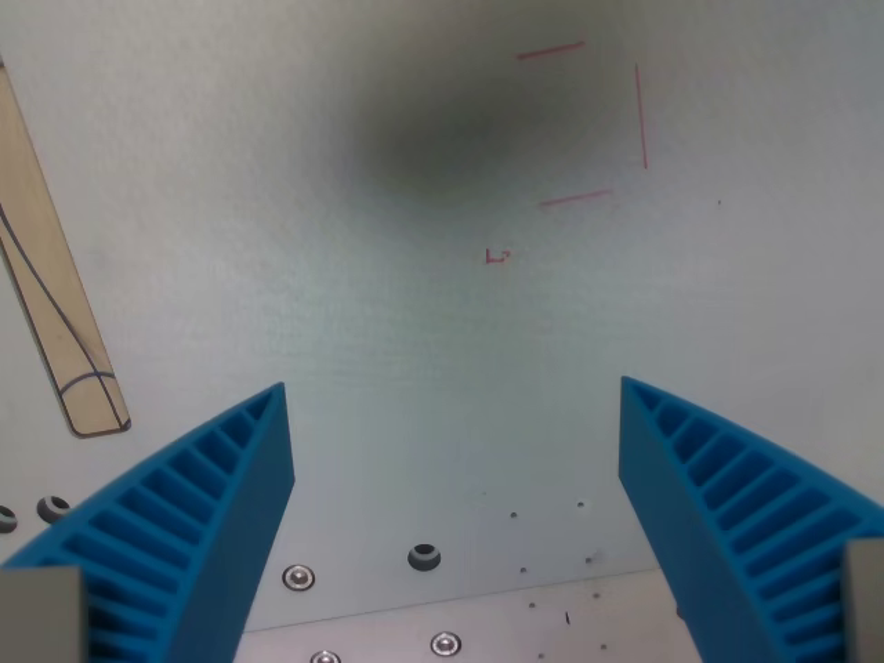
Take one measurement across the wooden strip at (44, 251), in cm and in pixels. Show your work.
Physical size: about 3.0 cm
Endpoints: (8, 265), (67, 244)
Size in pixels = sqrt((67 - 8)^2 + (265 - 244)^2) = 63 px
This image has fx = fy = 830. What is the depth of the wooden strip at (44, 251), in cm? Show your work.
Distance from the camera = focal length * physical size / size in pixels = 830 * 3.0 / 63 = 39.5 cm
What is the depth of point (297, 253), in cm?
39.4
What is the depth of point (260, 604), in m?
0.476
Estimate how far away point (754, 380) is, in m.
0.426
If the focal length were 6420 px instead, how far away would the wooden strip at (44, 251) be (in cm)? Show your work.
Distance from the camera = focal length * physical size / size in pixels = 6420 * 3.0 / 63 = 305.7 cm
